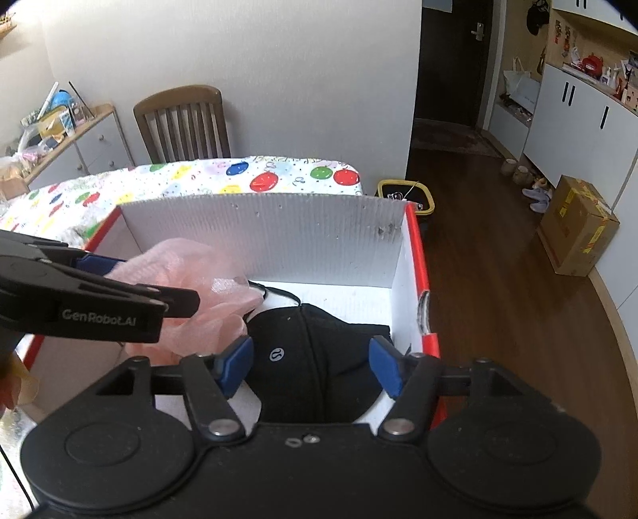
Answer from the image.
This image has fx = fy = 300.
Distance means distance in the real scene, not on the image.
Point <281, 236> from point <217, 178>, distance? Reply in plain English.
About 25.3 cm apart.
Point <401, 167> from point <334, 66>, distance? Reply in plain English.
About 51.2 cm apart.
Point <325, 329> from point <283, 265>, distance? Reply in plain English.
About 7.7 cm apart.
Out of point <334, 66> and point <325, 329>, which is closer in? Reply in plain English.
Point <325, 329> is closer to the camera.
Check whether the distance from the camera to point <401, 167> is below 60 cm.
No
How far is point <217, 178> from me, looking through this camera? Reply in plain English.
Depth: 43.9 cm.
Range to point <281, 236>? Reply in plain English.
Point <281, 236> sits about 25.2 cm away.
